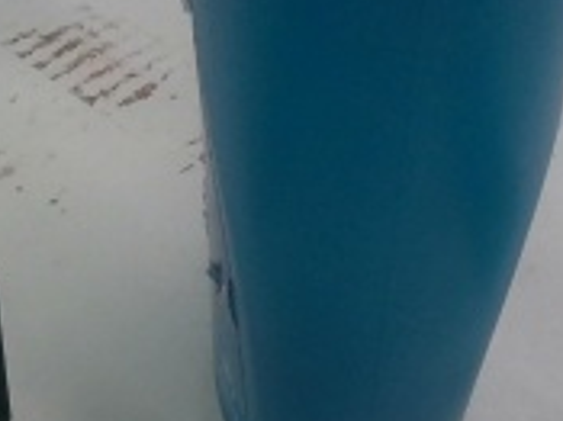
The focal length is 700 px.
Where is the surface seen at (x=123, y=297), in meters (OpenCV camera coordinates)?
(-0.047, 0.026, 0.206)

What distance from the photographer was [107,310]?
0.203m

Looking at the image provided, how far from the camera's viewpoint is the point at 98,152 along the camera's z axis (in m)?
0.249

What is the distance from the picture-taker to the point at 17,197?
0.234 m

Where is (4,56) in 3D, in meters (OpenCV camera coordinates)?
(-0.115, -0.064, 0.289)

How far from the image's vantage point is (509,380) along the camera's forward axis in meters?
0.186

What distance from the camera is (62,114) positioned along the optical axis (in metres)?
0.263

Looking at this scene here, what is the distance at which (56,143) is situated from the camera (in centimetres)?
25.3

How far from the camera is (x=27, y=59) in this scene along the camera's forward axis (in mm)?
288

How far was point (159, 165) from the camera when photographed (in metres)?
0.244

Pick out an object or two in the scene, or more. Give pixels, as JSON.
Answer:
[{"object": "blue bottle", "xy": [374, 178]}]
